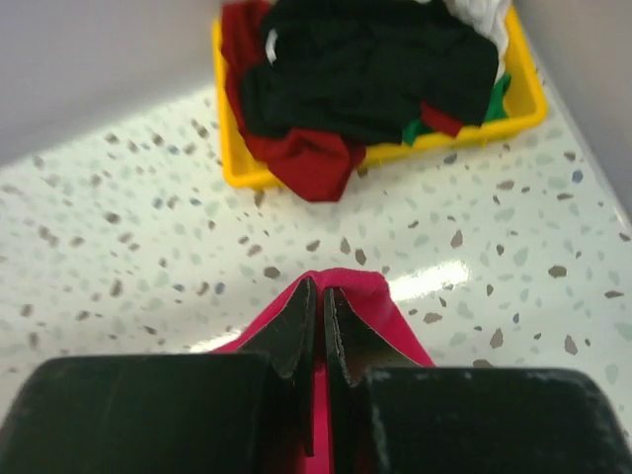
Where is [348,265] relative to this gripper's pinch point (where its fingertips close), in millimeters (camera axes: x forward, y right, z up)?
(325, 31, -9)

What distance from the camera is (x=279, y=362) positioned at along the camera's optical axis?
2.91 inches

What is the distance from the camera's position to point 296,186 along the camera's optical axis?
42.3 centimetres

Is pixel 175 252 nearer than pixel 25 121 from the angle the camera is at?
Yes

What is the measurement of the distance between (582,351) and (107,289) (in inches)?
22.88

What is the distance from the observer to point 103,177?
22.27 inches

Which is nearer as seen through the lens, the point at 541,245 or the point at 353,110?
the point at 353,110

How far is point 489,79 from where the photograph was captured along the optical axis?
422 mm

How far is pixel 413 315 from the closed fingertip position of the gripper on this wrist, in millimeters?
322

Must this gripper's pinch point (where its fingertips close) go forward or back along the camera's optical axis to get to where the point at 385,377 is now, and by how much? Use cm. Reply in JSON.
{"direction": "back", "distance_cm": 11.6}

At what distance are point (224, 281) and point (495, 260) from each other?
1.079 feet

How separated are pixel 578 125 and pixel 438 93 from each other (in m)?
0.20

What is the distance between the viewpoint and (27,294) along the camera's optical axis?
0.54m

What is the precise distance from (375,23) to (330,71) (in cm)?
10.4

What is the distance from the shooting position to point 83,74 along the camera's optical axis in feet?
1.72

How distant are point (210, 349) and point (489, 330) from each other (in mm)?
328

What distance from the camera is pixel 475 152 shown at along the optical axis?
18.87 inches

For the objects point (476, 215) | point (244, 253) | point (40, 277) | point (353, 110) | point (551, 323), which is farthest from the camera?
point (40, 277)

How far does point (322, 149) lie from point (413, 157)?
0.461ft

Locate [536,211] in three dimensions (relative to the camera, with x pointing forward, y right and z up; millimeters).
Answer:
(451, 249, 37)

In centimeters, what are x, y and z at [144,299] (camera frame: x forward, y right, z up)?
(50.8, -23.6, -7.4)

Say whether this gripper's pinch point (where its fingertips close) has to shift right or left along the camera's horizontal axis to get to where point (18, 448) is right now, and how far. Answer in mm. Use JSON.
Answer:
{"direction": "left", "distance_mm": 22}

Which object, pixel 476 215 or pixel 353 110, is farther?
pixel 476 215

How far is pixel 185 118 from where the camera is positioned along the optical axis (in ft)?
1.86

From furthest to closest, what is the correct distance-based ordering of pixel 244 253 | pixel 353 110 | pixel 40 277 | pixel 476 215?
1. pixel 40 277
2. pixel 244 253
3. pixel 476 215
4. pixel 353 110

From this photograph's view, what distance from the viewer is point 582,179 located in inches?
17.75

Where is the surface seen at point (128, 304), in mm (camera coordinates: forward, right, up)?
(511, -258, -81)
